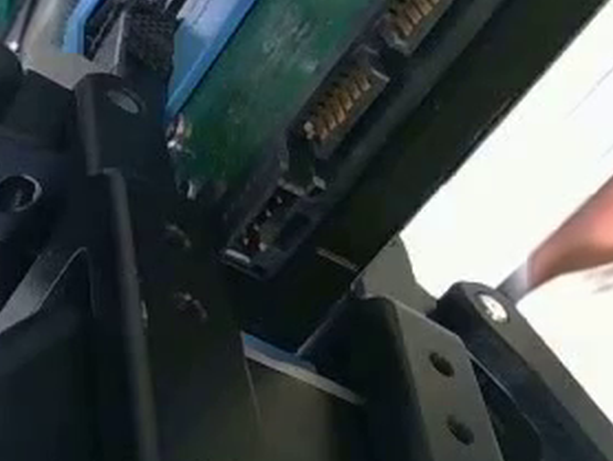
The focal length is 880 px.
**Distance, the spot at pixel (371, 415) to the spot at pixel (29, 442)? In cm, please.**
4.0 cm

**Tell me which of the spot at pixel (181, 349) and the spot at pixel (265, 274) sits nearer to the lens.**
the spot at pixel (181, 349)

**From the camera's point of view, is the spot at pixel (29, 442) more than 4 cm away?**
yes

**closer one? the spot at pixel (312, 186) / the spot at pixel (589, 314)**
the spot at pixel (312, 186)

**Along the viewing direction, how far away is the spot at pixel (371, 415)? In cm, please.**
9.8 cm

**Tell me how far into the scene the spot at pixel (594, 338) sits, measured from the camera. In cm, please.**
63.7 cm

